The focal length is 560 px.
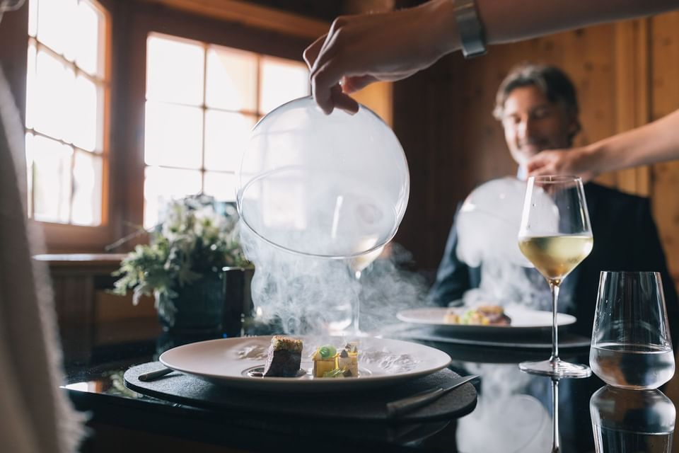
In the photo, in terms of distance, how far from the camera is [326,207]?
2.80 ft

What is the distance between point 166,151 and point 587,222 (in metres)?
2.49

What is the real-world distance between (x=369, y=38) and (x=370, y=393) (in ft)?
1.70

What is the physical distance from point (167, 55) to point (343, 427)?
9.30 feet

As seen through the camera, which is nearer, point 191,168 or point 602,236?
point 602,236

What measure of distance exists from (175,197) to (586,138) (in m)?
3.10

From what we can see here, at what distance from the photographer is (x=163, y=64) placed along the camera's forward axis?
2.96 m

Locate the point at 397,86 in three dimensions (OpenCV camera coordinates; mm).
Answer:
(408, -990, 3949)

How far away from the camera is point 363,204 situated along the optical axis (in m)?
0.85

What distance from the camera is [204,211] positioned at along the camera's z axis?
132 centimetres

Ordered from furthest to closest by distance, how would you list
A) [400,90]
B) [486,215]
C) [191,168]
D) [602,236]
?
[400,90]
[191,168]
[602,236]
[486,215]

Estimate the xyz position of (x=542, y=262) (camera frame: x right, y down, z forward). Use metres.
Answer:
(0.33, 0.06, 0.92)

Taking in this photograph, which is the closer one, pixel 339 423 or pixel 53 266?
pixel 339 423

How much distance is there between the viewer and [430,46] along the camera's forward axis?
0.84 m

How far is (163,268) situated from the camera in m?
1.21

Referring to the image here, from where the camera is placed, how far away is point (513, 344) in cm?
109

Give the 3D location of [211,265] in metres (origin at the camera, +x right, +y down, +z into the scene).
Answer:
(-0.29, 0.09, 1.25)

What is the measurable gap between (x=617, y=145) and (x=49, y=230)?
206 centimetres

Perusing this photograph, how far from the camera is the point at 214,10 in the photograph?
3031 millimetres

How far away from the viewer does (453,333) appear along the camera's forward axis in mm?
1214

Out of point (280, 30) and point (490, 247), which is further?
point (280, 30)

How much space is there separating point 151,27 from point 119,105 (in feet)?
1.45

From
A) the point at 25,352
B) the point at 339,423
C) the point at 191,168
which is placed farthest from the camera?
the point at 191,168
